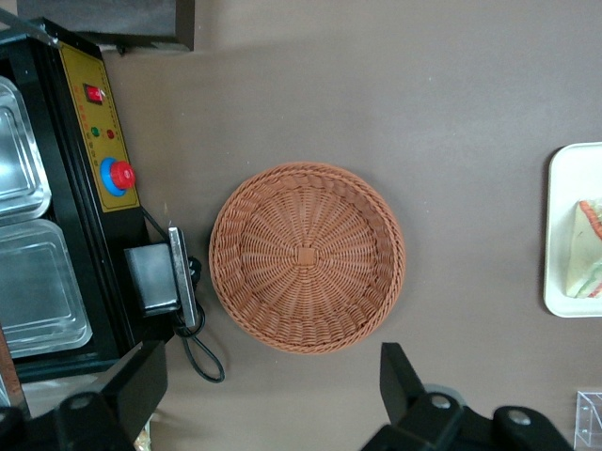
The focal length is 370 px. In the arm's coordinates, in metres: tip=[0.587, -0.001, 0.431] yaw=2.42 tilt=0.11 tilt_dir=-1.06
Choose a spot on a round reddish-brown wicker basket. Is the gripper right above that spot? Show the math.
Round reddish-brown wicker basket: at (308, 253)
Going straight down, the gripper lands at: (322, 230)
Error right in the picture ≈ -0.022 m
Error up in the picture ≈ -0.037 m
Picture right, in the arm's axes = (cos(yaw), sin(yaw)) = (cos(2.42), sin(2.42)) = (-0.751, 0.661)
Picture up, in the arm's axes = (-sin(yaw), cos(yaw)) = (-0.661, -0.751)
Move = error right · picture right + error up · picture up = -0.022 · (-0.751, 0.661) + (-0.037) · (-0.661, -0.751) = (0.041, 0.013) m
Target = tip + move = (0.587, -0.001) + (0.041, 0.013) = (0.628, 0.012) m
Distance to move = √(0.041² + 0.013²) = 0.043 m
Lined up (within 0.02 m)? 0.043 ≥ 0.02, so no
